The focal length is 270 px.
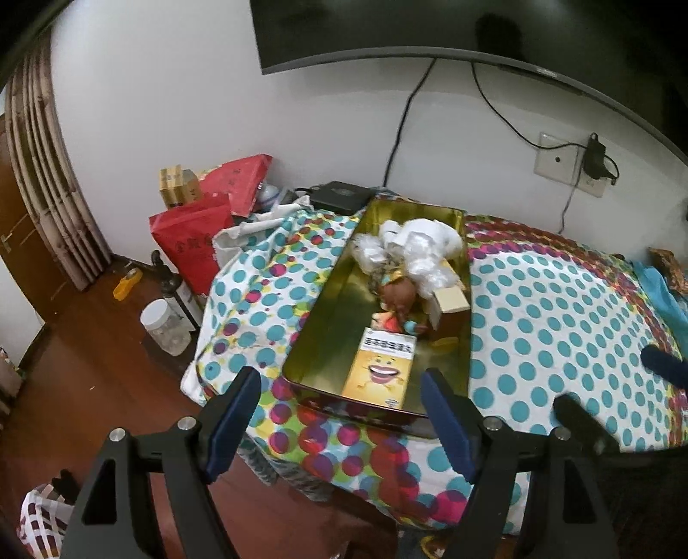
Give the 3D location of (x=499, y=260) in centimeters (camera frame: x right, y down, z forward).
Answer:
(25.6, -5.8, 36.5)

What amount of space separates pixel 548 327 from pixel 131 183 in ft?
5.05

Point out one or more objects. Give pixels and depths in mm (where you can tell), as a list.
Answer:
- lidded clear jar [165, 329]
- dotted cloth [559, 326]: 263 mm
- black box [339, 196]: 504 mm
- brown curtain [47, 181]
- dark screen [430, 30]
- small cardboard box [449, 301]: 229 mm

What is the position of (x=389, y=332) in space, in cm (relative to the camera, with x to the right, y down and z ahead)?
(4.9, 3.4, 25.1)

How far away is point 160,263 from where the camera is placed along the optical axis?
40.4cm

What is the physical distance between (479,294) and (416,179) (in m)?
0.29

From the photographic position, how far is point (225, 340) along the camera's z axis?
1.012 feet

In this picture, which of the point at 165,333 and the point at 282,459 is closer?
the point at 282,459

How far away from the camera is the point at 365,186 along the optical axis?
1.807 ft

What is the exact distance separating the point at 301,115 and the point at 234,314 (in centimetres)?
44.6

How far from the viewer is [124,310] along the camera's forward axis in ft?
4.25

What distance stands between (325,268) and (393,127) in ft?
1.04

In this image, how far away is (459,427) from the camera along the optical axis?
0.07 metres

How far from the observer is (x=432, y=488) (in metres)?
0.17

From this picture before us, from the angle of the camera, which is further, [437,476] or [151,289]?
[151,289]

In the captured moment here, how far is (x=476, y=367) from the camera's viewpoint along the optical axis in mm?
249

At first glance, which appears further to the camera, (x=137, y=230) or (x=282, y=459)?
(x=137, y=230)

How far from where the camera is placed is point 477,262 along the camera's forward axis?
14.39 inches
